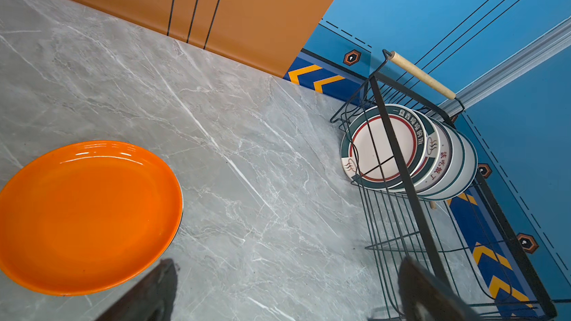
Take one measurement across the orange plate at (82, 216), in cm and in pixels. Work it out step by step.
Real span: about 14.8 cm
Edge pixels: (62, 147), (107, 289)
Span in pixels = sqrt((107 - 62)^2 + (289 - 147)^2) = 149 px
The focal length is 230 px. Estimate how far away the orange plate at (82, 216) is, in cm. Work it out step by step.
Depth = focal length * real span / span in pixels = 230 * 14.8 / 149 = 22.8 cm
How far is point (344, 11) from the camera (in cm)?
48.9
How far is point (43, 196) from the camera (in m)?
0.23
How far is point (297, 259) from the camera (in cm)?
36.2
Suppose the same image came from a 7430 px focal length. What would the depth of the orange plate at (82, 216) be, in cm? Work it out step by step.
Depth = focal length * real span / span in pixels = 7430 * 14.8 / 149 = 738.0 cm
